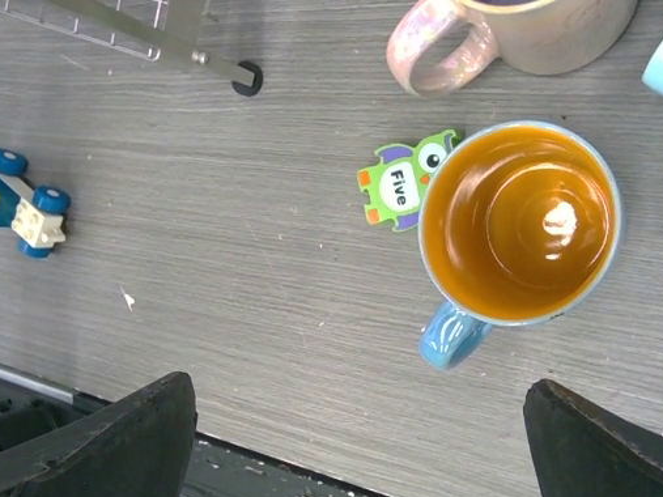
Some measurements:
### depth of the blue butterfly cup near (455, 332)
Answer in a sentence.
It's 26.9cm away.

### In this wrist-cam shot, is the green owl block on the left or the right side of the fingers? Tell me briefly.
Going by the photo, right.

### Advance the TCP 10cm along its approach direction: would it remain short of the green owl block? True or false?
True

### I'm aiming for the blue butterfly cup near (455, 332): left or right from here? Tell me briefly.
From what I can see, right.

